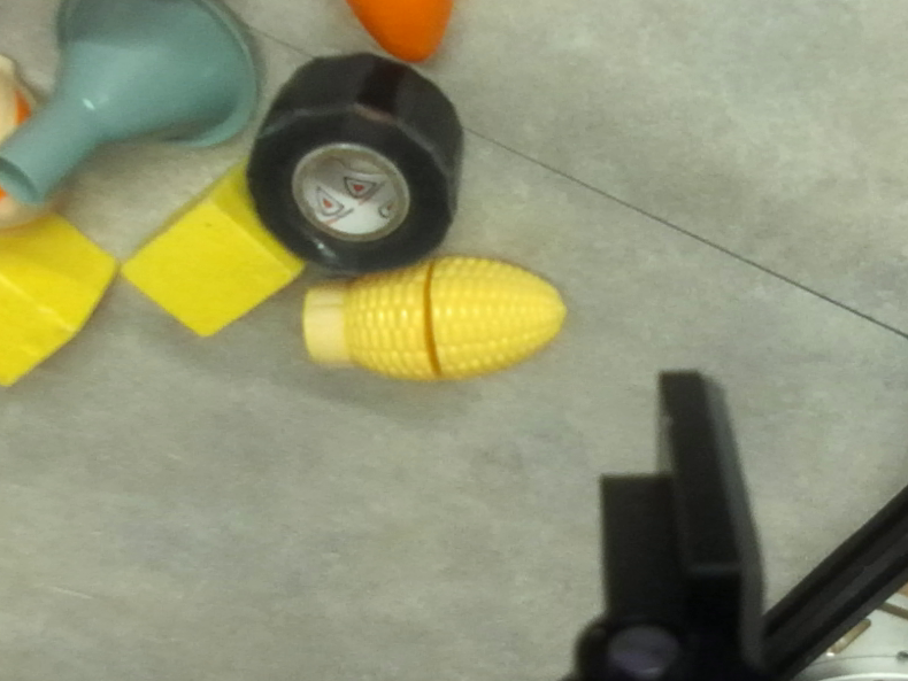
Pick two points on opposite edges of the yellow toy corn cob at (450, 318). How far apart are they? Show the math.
Actual size ~ 8.0 cm
Endpoints: (304, 318), (566, 318)
Size in pixels = 566 - 304 = 262 px
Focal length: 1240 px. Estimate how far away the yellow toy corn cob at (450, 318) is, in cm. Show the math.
Distance from the camera = focal length * actual size / size in pixels = 1240 * 8.0 / 262 = 37.9 cm
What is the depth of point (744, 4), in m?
0.330
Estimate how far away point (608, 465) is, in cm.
45.7
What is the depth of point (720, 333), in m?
0.411
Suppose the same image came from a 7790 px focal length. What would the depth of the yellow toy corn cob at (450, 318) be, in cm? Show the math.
Distance from the camera = focal length * actual size / size in pixels = 7790 * 8.0 / 262 = 237.9 cm
